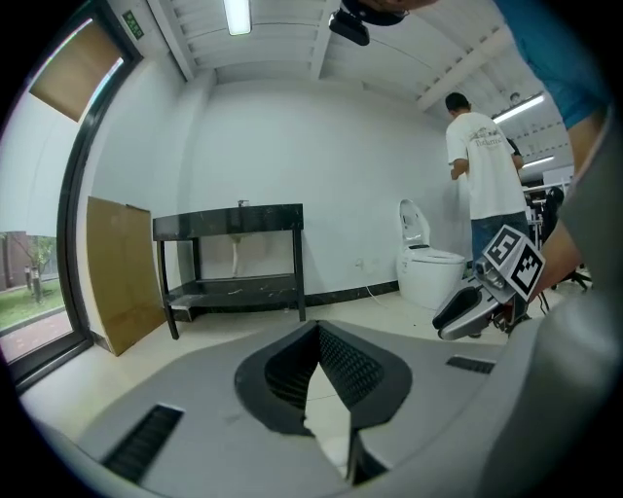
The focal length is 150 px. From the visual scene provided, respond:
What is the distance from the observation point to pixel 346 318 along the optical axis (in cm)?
111.6

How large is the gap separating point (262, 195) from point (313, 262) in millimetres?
798

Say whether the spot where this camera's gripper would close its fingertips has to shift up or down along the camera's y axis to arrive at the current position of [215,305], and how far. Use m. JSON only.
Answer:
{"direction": "down", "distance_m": 0.324}

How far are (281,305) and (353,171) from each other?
5.121 feet

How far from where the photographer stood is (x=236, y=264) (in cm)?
107.6

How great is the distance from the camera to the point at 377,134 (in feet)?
4.882

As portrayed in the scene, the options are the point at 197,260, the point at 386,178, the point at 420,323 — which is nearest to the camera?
the point at 420,323

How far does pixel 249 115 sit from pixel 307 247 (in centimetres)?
161.0

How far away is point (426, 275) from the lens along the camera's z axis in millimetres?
1058

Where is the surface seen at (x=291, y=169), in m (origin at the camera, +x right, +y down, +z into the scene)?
(-0.238, -0.742, 1.334)

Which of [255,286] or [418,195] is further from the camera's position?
[418,195]

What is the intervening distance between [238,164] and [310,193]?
776 mm

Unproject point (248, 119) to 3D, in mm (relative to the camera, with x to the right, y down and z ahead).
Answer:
(-733, -1384, 1227)

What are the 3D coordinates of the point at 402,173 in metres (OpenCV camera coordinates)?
(1.070, -0.890, 1.559)

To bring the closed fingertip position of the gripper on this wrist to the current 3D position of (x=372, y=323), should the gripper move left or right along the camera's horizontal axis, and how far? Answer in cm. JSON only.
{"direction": "right", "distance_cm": 42.1}

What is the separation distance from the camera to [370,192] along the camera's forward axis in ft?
4.867

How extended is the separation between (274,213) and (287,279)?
0.520 m

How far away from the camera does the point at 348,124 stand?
142.2 centimetres

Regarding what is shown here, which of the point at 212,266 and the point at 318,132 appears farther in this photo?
the point at 318,132

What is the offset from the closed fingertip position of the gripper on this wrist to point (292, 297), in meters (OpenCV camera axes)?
(-0.150, 0.262, 0.749)

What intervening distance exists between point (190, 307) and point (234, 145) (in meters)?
1.641

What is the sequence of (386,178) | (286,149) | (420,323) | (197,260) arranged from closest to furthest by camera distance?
(420,323), (197,260), (286,149), (386,178)

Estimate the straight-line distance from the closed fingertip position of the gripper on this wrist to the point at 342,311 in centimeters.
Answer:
126.9

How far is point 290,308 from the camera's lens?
1.348 metres

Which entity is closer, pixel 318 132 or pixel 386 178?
pixel 318 132

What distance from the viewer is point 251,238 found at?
127.9cm

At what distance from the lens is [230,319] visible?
1.129 metres
